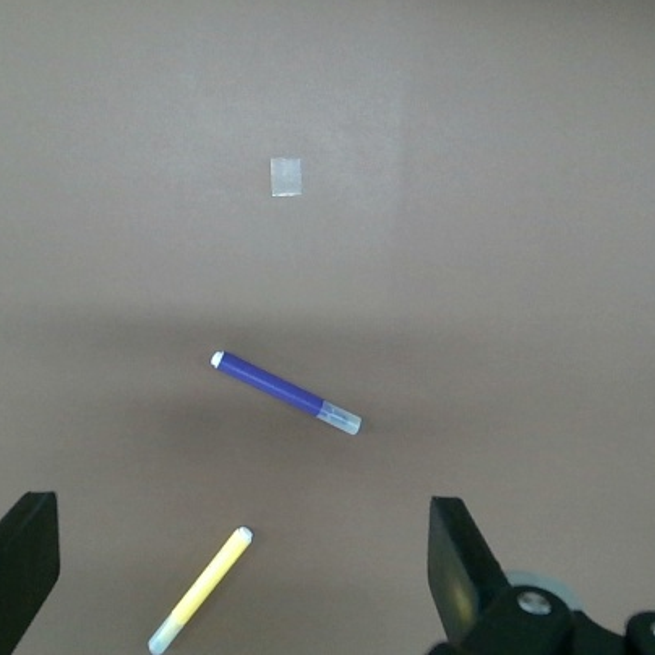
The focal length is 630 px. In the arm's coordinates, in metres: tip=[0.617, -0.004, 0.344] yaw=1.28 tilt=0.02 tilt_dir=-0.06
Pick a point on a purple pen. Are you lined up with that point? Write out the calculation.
Purple pen: pixel (224, 362)
Spot straight below the gripper: (271, 302)
Error right in the picture ≈ -0.039 m
Error up in the picture ≈ -0.048 m
Picture right, in the arm's axes = (cos(yaw), sin(yaw)) = (cos(1.28), sin(1.28)) = (0.287, 0.958)
Picture up, in the arm's axes = (-sin(yaw), cos(yaw)) = (-0.958, 0.287)
Move = error right × picture right + error up × picture up = -0.039 × (0.287, 0.958) + (-0.048) × (-0.958, 0.287) = (0.035, -0.051) m
New position = tip + move = (0.617, -0.004) + (0.035, -0.051) = (0.652, -0.055) m
Length of the move = √(0.035² + (-0.051)²) = 0.062 m
Lined up (within 0.02 m)? 0.062 ≥ 0.02, so no
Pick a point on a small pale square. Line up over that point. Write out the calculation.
Small pale square: pixel (286, 169)
Spot straight below the gripper: (271, 302)
Error right in the picture ≈ 0.015 m
Error up in the picture ≈ 0.107 m
Picture right, in the arm's axes = (cos(yaw), sin(yaw)) = (cos(1.28), sin(1.28)) = (0.287, 0.958)
Picture up, in the arm's axes = (-sin(yaw), cos(yaw)) = (-0.958, 0.287)
Move = error right × picture right + error up × picture up = 0.015 × (0.287, 0.958) + 0.107 × (-0.958, 0.287) = (-0.098, 0.045) m
New position = tip + move = (0.617, -0.004) + (-0.098, 0.045) = (0.519, 0.041) m
Length of the move = √((-0.098)² + 0.045²) = 0.108 m
Lined up before the move (within 0.02 m)? 0.108 ≥ 0.02, so no
